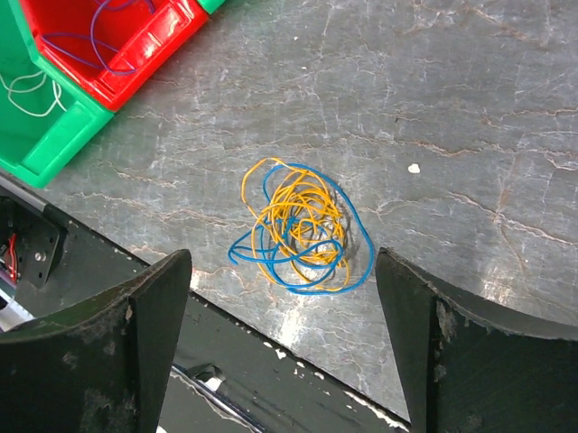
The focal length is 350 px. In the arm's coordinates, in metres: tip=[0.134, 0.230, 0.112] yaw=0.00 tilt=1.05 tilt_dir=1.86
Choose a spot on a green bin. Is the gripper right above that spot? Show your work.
Green bin: at (37, 144)
Spot straight below the gripper: (349, 256)
Offset right in the image ~ -0.278 m
Offset up in the image ~ 0.106 m
Image right, in the arm's axes = (cos(yaw), sin(yaw)) = (cos(0.00), sin(0.00)) = (1.000, 0.000)
Image up, in the arm's axes = (-sin(yaw), cos(yaw)) = (0.000, 1.000)
Move = offset right * image right + offset up * image up = -0.278 * (1.000, 0.000) + 0.106 * (0.000, 1.000) = (-0.278, 0.106) m
Goal = tip + move = (0.134, 0.230) + (-0.278, 0.106) = (-0.144, 0.336) m
Length of the move = sqrt((-0.278)**2 + 0.106**2) = 0.298 m
Lined up (within 0.02 m)? 0.298 >= 0.02, so no
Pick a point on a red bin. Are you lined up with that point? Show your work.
Red bin: at (145, 33)
Spot straight below the gripper: (349, 256)
Offset right in the image ~ -0.144 m
Offset up in the image ~ 0.176 m
Image right, in the arm's axes = (cos(yaw), sin(yaw)) = (cos(0.00), sin(0.00)) = (1.000, 0.000)
Image up, in the arm's axes = (-sin(yaw), cos(yaw)) = (0.000, 1.000)
Move = offset right * image right + offset up * image up = -0.144 * (1.000, 0.000) + 0.176 * (0.000, 1.000) = (-0.144, 0.176) m
Goal = tip + move = (0.134, 0.230) + (-0.144, 0.176) = (-0.010, 0.406) m
Length of the move = sqrt((-0.144)**2 + 0.176**2) = 0.227 m
Lined up (within 0.02 m)? 0.227 >= 0.02, so no
